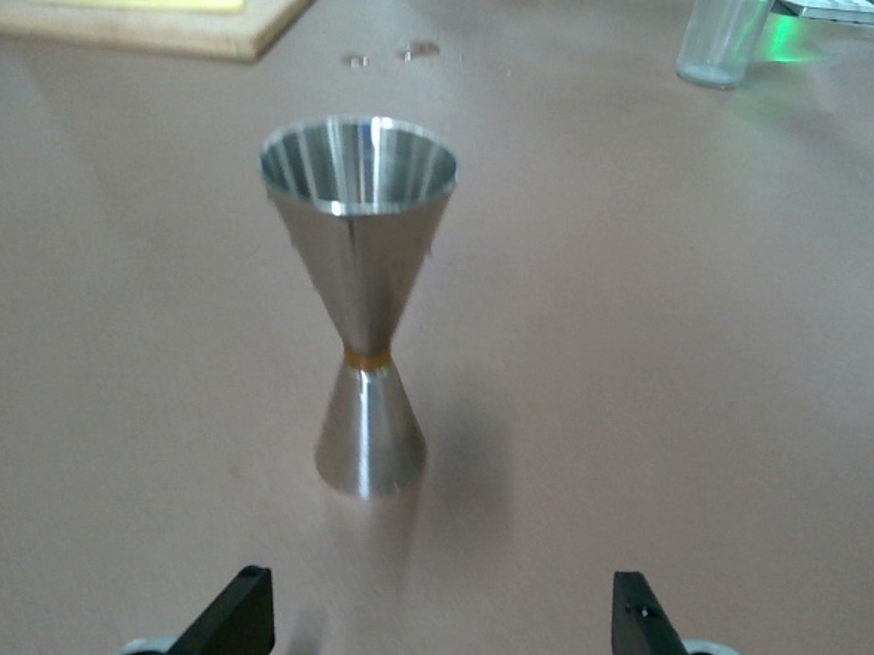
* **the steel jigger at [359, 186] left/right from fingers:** 23 millimetres to the left.
